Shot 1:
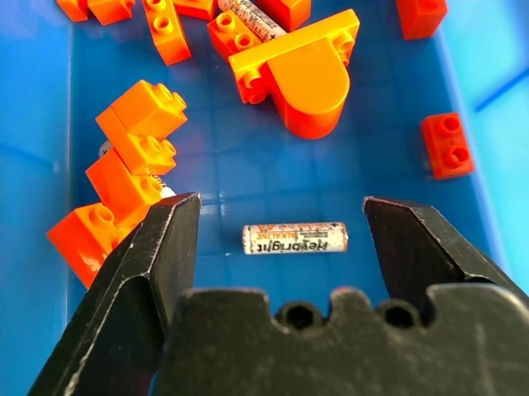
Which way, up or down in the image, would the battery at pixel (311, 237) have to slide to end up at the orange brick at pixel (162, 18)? Up.
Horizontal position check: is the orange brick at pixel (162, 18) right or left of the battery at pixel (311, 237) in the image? Left.
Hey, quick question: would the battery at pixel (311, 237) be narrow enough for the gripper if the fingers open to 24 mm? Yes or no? Yes.
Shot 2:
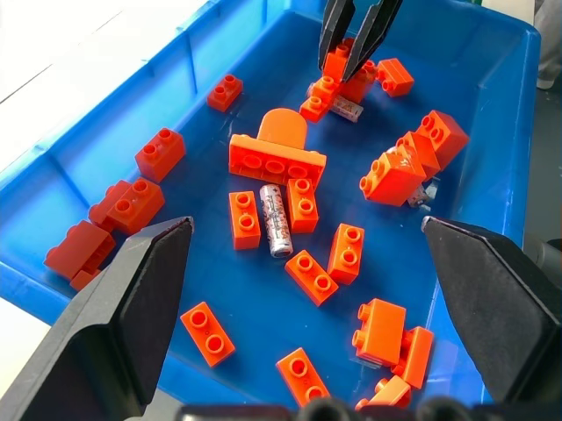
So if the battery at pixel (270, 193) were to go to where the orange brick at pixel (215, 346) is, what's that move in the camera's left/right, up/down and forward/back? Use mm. Left by 25 mm, down by 75 mm, back by 46 mm.
